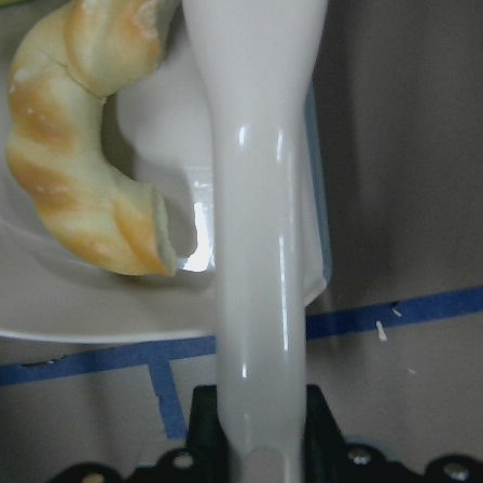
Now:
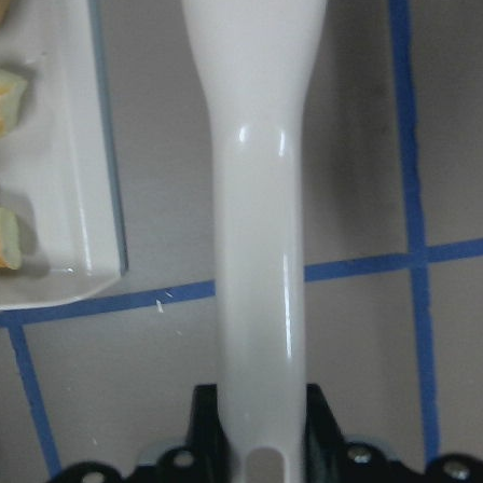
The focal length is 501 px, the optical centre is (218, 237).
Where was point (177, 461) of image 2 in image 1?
on the gripper
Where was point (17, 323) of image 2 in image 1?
[163, 359]
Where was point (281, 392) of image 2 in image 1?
moved
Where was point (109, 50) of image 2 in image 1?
out of view
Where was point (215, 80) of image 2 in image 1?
moved
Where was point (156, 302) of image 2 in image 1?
[377, 325]
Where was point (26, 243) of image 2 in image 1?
[180, 238]
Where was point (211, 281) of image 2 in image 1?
[472, 289]
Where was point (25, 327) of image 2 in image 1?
[174, 363]
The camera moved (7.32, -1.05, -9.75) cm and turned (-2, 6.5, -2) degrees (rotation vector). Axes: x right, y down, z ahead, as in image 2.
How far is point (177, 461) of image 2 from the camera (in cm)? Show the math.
Same point in image 1: it moves with the camera, so can't triangulate
Estimated depth ~ 11.2 cm
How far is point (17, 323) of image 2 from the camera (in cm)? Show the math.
Same point in image 1: (163, 359)
Lens distortion: small
Without the rotation = (163, 359) rotated by (2, -6.5, 2) degrees = (101, 340)
Disparity in x = 101 - 17 = 84 px
Pixels from centre = 101 - 218 = -117 px
Depth = (focal length * move right - pixels from centre * move ahead) / disparity = (501 * 7.32 - (-117) * (-9.75)) / 84 = (3667.32 - 1140.75) / 84 = 2526.57 / 84 = 30.1 cm
